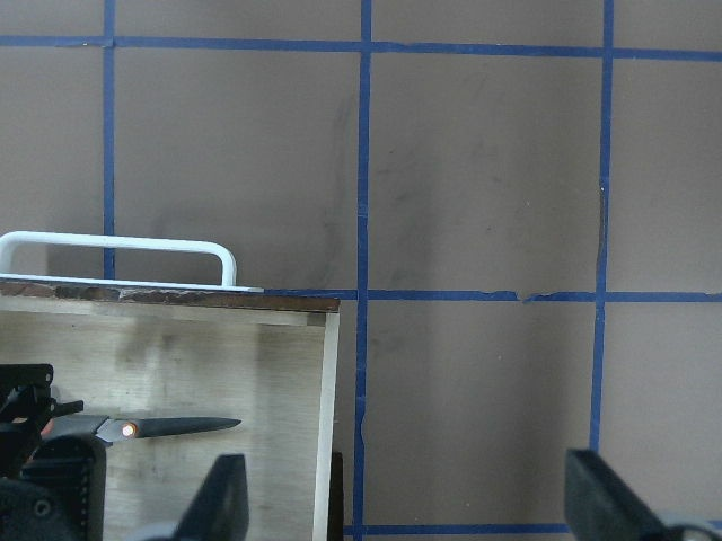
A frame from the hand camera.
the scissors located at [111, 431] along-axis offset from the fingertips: 22.4 cm
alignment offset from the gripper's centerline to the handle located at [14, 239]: 25.4 cm to the left, 6.1 cm up
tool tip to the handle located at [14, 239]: 33.3 cm
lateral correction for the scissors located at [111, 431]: left
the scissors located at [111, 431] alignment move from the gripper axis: 20.1 cm to the left, 8.3 cm down
